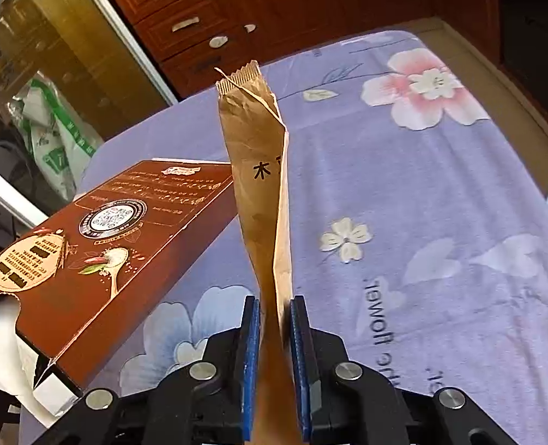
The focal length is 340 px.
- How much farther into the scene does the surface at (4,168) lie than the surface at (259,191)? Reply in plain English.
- Roughly 1.009 m farther from the camera.
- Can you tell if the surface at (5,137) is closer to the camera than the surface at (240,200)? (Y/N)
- N
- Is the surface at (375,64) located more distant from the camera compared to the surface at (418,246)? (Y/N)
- Y
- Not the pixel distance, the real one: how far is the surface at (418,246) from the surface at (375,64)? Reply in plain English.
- Somewhere around 0.272 m.
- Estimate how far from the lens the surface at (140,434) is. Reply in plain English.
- Around 0.064 m.
